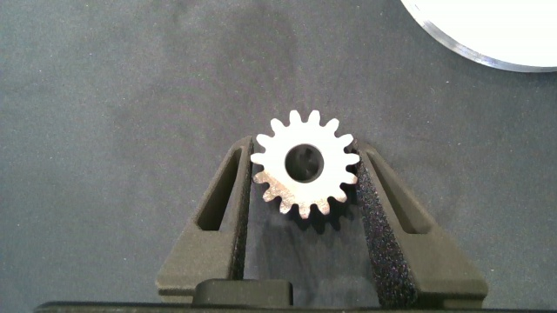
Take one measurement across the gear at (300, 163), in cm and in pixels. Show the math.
True span ≈ 3.6 cm
Edges: (257, 173), (351, 153)
Span in pixels = √((351 − 257)² + (173 − 153)²) = 96 px
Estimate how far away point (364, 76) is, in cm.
13.6
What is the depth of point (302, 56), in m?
0.138
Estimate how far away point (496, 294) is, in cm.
13.1
